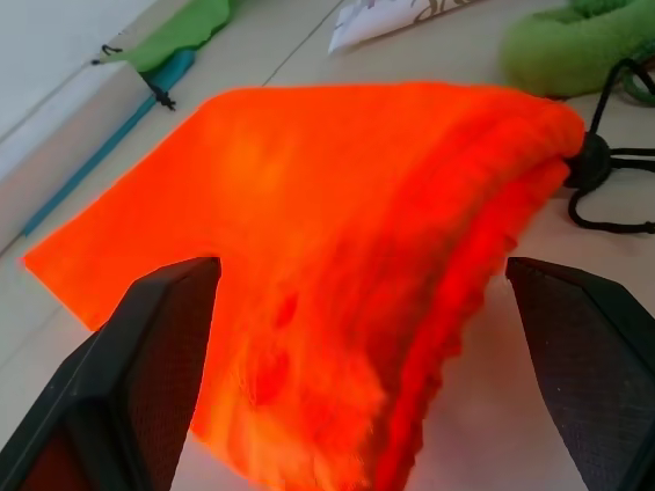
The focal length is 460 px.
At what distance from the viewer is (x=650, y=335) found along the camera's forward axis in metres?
0.066

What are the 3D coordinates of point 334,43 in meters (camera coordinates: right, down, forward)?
(0.005, -0.134, 0.299)

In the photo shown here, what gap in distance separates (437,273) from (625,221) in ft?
0.245

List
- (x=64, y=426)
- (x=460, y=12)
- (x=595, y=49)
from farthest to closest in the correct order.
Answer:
(x=460, y=12) → (x=595, y=49) → (x=64, y=426)

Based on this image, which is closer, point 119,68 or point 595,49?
point 595,49

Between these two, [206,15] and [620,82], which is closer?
[620,82]

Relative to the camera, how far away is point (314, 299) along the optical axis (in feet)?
0.352

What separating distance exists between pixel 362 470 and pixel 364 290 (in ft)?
0.120

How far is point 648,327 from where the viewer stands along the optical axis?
0.067 meters

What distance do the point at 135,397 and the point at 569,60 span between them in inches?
7.19

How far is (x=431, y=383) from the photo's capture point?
9.7 centimetres

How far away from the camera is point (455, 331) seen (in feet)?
0.343

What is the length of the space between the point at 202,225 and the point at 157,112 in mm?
240

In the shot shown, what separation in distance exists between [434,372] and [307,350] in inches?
1.08

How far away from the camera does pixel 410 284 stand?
0.099 metres

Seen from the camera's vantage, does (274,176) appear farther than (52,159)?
No

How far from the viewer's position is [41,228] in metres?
0.350

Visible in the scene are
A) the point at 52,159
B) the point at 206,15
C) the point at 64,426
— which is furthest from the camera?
the point at 206,15

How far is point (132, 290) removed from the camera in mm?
77

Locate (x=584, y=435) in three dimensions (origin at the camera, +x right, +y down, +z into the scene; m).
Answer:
(0.042, 0.031, 0.075)

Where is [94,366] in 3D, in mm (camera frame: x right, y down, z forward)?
(-32, 16, 62)

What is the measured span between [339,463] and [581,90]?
16.5cm

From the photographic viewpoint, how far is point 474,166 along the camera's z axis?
0.379 feet
